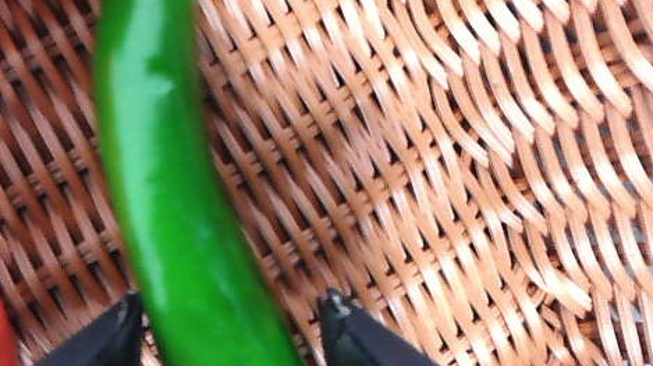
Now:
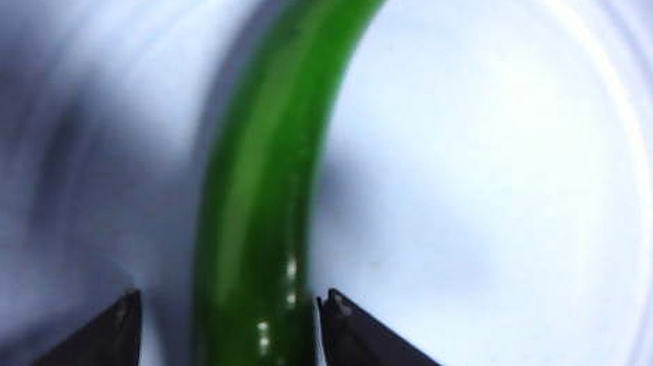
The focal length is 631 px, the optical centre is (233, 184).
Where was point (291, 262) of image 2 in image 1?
moved
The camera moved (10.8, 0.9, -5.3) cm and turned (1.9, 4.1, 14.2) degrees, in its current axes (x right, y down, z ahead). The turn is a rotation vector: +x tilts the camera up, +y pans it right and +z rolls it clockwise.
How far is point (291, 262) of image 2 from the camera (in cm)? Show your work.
Same point in image 1: it moved, so can't triangulate
Depth ≈ 12.8 cm
